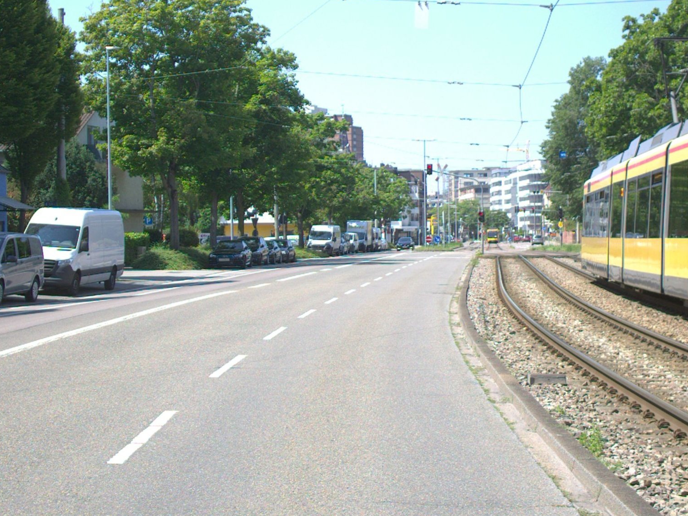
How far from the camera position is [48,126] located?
171ft

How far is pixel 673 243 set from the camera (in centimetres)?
2806

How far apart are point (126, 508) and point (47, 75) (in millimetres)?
43581

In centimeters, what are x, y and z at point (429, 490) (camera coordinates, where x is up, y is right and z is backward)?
(-137, 51, -922)

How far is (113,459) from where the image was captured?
10.3m

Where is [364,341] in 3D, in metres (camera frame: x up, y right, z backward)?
(-1.15, 0.28, -21.61)

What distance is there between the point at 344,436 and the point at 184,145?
64598mm

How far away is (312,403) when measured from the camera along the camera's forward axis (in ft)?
45.1

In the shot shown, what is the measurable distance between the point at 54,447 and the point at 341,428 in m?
2.33

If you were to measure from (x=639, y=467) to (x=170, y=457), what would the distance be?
10.1ft

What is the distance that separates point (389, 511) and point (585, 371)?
30.3 ft

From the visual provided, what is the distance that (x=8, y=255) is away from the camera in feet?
132

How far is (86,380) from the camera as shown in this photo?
15744 millimetres

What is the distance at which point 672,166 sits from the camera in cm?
2876

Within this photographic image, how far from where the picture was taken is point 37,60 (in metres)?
49.8

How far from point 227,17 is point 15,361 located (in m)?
59.4

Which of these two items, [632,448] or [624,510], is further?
[632,448]

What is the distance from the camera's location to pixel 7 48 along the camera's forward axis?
49.4 meters

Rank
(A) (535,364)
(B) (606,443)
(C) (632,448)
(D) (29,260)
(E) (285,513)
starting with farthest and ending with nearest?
(D) (29,260), (A) (535,364), (C) (632,448), (B) (606,443), (E) (285,513)

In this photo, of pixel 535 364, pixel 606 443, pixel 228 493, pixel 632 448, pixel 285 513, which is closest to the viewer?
pixel 285 513

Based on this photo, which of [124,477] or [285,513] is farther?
[124,477]

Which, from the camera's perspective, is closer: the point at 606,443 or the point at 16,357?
the point at 606,443

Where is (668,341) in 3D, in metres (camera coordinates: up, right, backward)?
(-1.16, 4.56, -21.99)
